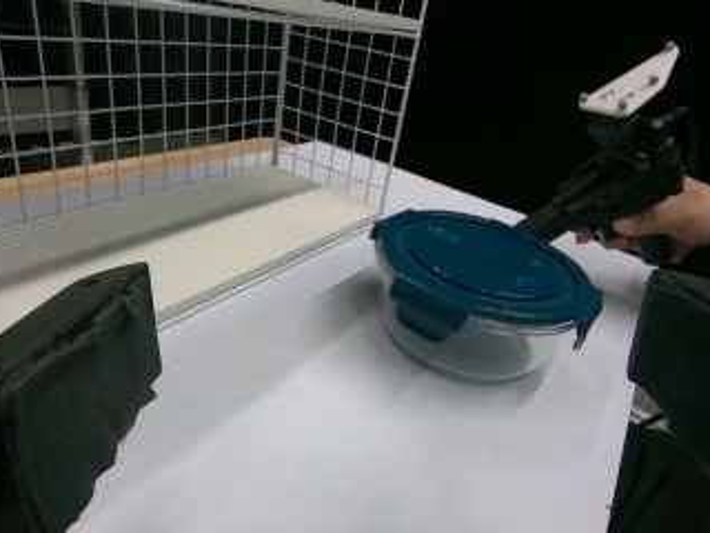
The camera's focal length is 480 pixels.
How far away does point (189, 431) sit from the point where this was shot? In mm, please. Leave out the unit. 244
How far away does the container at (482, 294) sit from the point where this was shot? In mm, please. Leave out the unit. 306
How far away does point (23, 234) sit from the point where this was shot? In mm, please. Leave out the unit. 350
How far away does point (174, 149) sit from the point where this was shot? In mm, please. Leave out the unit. 577
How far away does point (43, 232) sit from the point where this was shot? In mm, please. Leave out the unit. 357
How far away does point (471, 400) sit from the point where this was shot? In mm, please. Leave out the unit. 303
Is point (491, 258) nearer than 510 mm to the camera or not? Yes.
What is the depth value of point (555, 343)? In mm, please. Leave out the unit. 379
